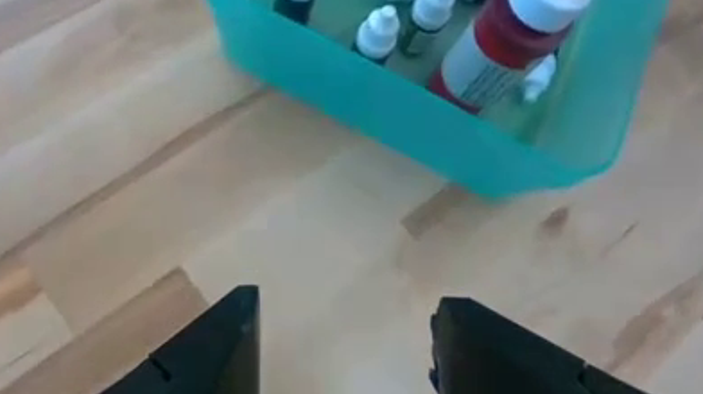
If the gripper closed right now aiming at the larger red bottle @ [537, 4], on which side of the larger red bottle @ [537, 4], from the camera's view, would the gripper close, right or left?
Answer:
Left
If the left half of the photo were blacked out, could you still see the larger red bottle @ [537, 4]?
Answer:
Yes
